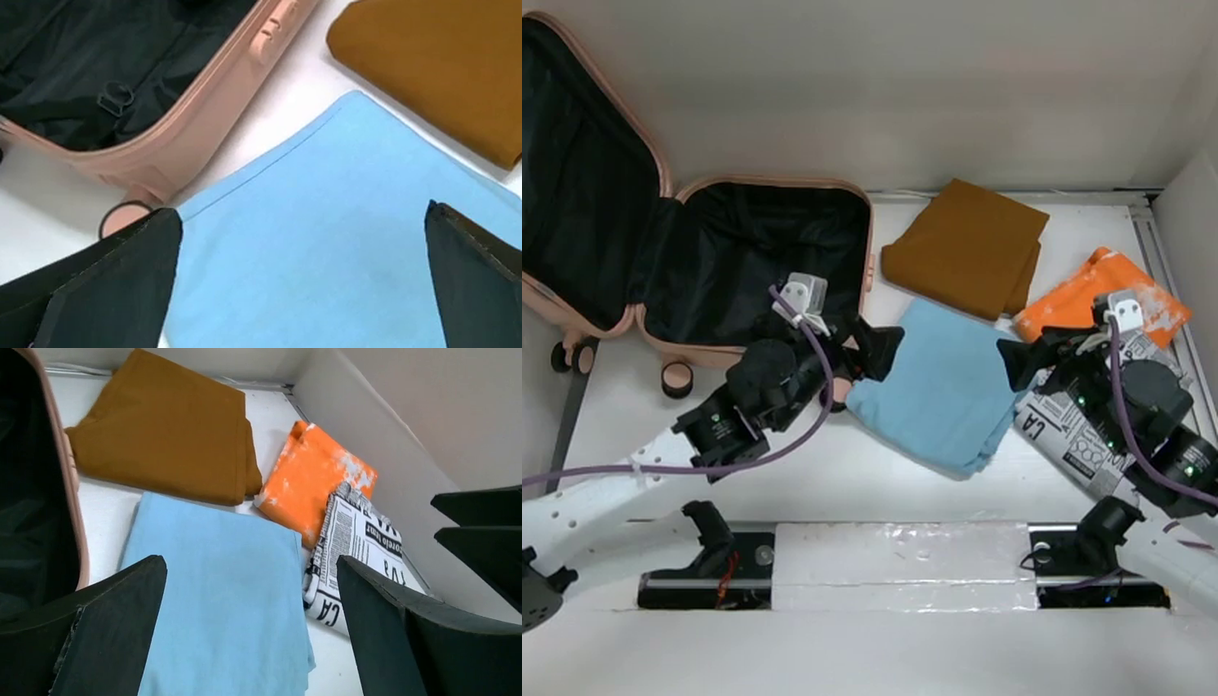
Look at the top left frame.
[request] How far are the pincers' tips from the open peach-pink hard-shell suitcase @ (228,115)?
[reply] 0.360 metres
